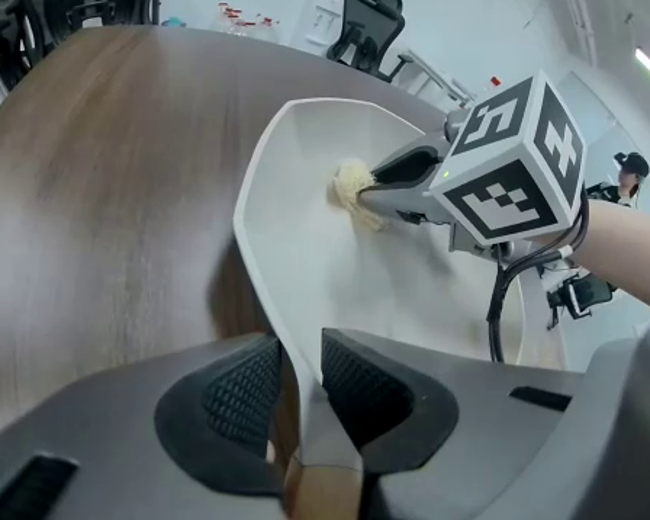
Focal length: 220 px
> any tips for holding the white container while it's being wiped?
grip it firmly and keep it steady
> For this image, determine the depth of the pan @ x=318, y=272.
21.3 cm
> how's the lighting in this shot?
bright and fairly even
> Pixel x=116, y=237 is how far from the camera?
13.5 cm
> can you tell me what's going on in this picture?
one gripper holds the edge of a big white container over a wooden table while another gripper with black and white markers presses a pale, fibrous clump against the inside.
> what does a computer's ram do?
temporarily stores data in use
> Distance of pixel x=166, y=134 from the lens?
18.2 cm
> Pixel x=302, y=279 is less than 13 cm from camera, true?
no
